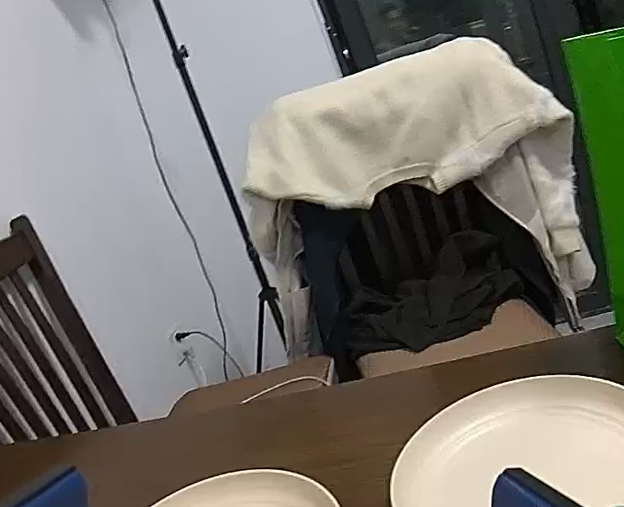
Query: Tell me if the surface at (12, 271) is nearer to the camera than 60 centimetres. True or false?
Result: False.
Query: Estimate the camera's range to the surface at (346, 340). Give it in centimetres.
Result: 130 centimetres.
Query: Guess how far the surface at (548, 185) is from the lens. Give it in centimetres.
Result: 122 centimetres.
